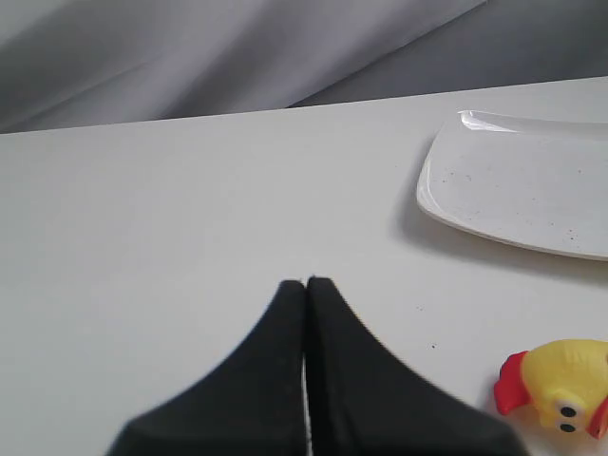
Is there a plate in this image? Answer: Yes
If I'm looking through this camera, how far away is the spot at pixel (77, 419)? I need it in inches. A rough figure will do. Answer: 11 inches
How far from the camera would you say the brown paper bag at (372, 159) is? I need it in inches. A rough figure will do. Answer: Can't see any brown paper bag
